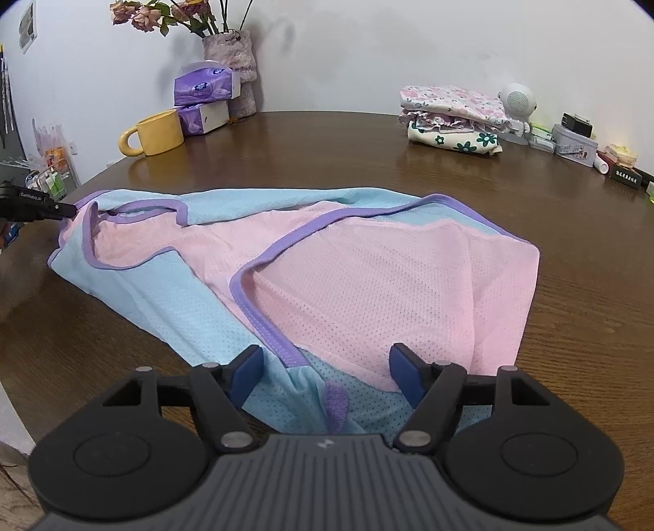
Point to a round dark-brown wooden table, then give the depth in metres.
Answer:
(368, 172), 0.364 metres

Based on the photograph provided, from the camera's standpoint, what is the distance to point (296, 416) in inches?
5.13

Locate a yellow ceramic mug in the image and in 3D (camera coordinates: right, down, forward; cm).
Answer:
[157,133], at (-34.3, -29.0, 49.9)

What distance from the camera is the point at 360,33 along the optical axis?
0.538 metres

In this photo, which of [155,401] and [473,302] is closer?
[155,401]

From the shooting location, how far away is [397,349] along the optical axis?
12.4cm

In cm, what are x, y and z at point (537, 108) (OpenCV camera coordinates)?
(48.3, -38.6, 49.5)

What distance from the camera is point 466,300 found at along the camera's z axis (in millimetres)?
189

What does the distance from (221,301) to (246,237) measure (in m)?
0.079

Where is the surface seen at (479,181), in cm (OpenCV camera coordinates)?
(19.7, -12.3, 34.5)

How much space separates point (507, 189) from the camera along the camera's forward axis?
33.1cm

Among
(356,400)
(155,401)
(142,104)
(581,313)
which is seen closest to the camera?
(155,401)

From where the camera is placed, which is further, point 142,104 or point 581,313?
point 142,104

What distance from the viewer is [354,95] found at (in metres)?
0.649

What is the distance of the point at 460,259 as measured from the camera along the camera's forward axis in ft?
0.725

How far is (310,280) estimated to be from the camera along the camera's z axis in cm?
21.7

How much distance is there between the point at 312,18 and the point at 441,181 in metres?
0.573

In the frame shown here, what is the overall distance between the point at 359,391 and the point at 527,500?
120mm

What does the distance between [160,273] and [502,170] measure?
0.454 m
